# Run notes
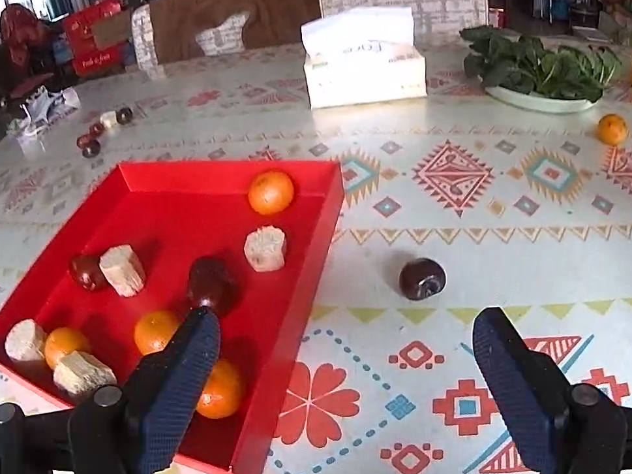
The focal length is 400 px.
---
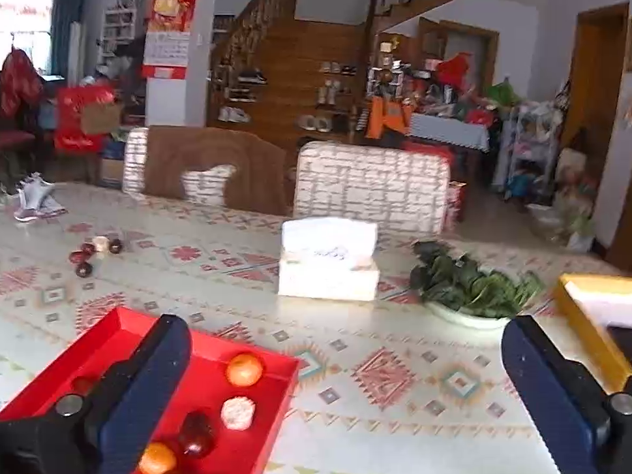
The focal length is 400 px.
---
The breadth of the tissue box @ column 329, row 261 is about 139 mm.
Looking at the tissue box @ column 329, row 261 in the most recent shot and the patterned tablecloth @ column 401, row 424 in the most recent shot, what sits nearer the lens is the patterned tablecloth.
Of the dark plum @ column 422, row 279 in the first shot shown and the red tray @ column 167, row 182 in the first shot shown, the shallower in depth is the dark plum.
